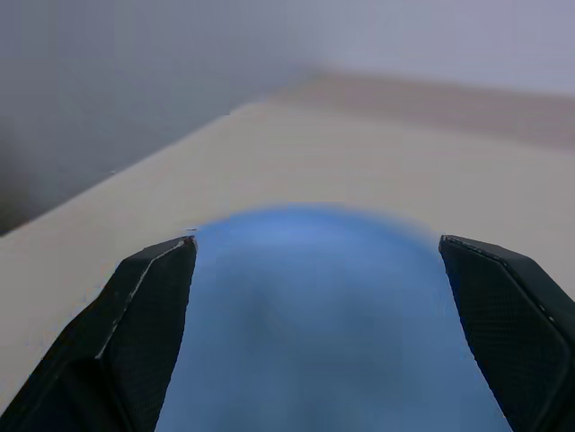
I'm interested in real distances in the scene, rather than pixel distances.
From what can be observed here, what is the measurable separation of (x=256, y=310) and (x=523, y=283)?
12.4 cm

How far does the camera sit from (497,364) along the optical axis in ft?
0.244

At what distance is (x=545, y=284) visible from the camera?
0.068 meters

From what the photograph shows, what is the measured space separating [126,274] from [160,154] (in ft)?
0.935

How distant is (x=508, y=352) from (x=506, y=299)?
0.011 meters

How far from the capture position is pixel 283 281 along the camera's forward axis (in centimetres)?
18.7

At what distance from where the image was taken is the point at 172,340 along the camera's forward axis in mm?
80

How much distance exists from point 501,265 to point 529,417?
0.093ft

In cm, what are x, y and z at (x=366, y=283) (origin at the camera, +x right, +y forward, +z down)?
(4.1, 18.5, 3.4)

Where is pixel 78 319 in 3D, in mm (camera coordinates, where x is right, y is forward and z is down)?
(-37, 62, 18)

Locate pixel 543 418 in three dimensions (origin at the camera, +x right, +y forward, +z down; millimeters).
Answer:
(45, 61, 35)

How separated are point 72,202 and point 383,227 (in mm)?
224

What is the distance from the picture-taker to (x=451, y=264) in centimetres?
9.5

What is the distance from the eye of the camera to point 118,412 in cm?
6.1

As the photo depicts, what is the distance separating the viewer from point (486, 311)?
0.257ft

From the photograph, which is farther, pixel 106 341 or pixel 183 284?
pixel 183 284

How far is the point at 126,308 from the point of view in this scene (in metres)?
0.063

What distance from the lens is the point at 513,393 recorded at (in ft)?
0.227
